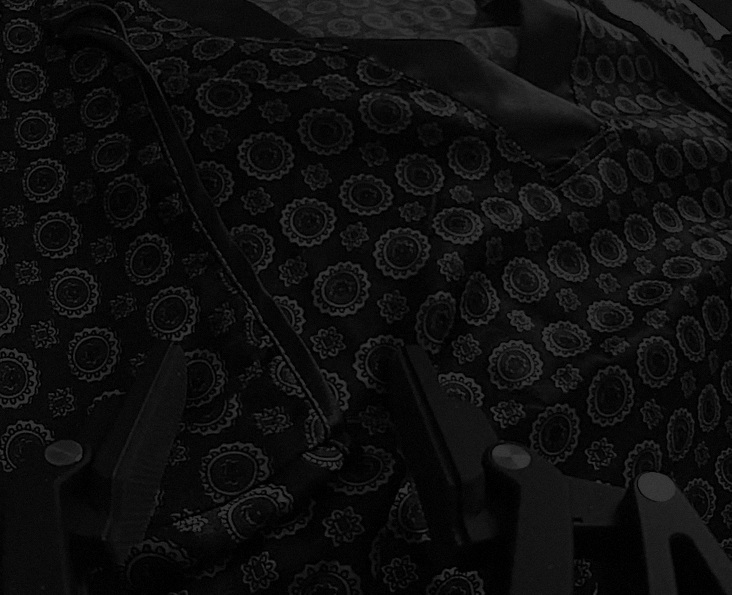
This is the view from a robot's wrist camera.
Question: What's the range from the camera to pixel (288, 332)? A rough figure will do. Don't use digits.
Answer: Five inches

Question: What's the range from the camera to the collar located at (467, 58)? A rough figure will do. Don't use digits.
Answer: Seven inches

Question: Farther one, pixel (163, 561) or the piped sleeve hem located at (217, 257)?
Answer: The piped sleeve hem located at (217, 257)

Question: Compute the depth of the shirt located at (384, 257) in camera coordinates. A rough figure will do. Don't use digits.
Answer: Six inches

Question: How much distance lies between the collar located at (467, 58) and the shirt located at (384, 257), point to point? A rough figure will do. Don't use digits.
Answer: Four inches

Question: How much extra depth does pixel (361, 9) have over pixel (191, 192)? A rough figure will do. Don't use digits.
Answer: Three inches

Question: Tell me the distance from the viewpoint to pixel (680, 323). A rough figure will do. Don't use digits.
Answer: Five inches

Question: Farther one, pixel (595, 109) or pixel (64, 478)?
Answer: Pixel (595, 109)

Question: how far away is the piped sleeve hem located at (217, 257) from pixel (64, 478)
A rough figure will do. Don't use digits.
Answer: Three inches

